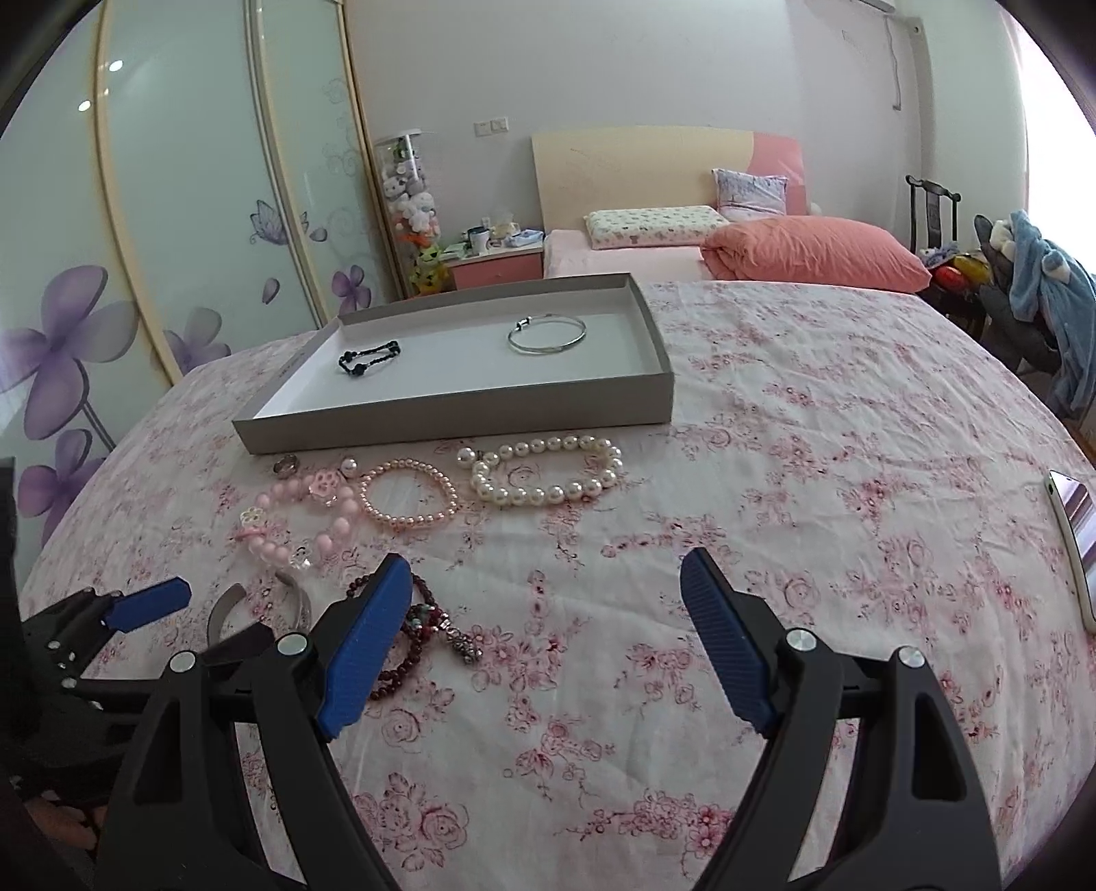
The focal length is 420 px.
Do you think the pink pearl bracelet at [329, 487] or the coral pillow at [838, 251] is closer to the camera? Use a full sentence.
Depth-wise, of the pink pearl bracelet at [329, 487] and the coral pillow at [838, 251], the nearer is the pink pearl bracelet.

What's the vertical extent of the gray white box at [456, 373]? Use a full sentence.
The gray white box at [456, 373] stands 1.4 inches high.

